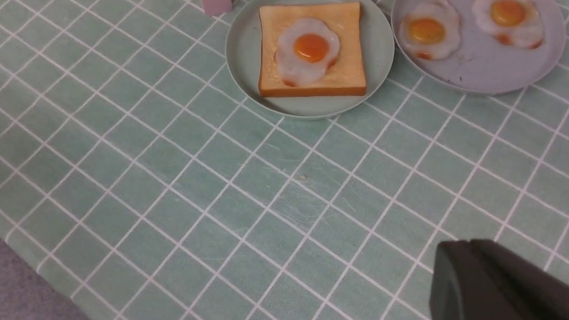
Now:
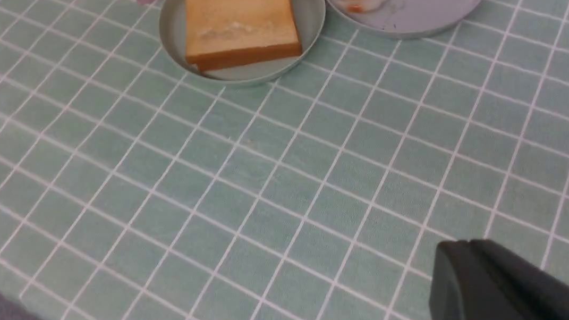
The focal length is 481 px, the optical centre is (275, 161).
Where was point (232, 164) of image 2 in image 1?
[284, 198]
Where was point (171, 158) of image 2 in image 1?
[226, 181]
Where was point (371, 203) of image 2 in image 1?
[416, 261]
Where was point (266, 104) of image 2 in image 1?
[323, 141]
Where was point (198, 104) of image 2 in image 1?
[256, 130]
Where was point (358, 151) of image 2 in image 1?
[409, 205]
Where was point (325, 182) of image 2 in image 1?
[373, 232]
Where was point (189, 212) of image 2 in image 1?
[239, 240]
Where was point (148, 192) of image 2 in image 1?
[201, 212]
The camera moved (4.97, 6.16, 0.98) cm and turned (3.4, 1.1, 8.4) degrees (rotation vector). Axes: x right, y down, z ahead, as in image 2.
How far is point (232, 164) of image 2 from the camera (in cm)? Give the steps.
Same point in image 1: (284, 198)
Lens distortion: small
With the camera's turn undone = (284, 198) rotated by (-3.4, -1.1, -8.4) degrees = (282, 226)
Disparity in y = 226 - 164 = 62 px
Pixels from centre = 226 - 161 = 65 px
Depth = (focal length * move down - pixels from centre * move ahead) / disparity = (481 * 6.16 - 65 * 0.98) / 62 = (2962.96 - 63.7) / 62 = 2899.26 / 62 = 46.8 cm
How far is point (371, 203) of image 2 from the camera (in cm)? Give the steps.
Same point in image 1: (416, 261)
Lens distortion: small
With the camera's turn undone = (416, 261) rotated by (-3.4, -1.1, -8.4) degrees = (423, 269)
Disparity in y = 269 - 203 = 66 px
Pixels from centre = 269 - 161 = 108 px
Depth = (focal length * move down - pixels from centre * move ahead) / disparity = (481 * 6.16 - 108 * 0.98) / 66 = (2962.96 - 105.84) / 66 = 2857.12 / 66 = 43.3 cm
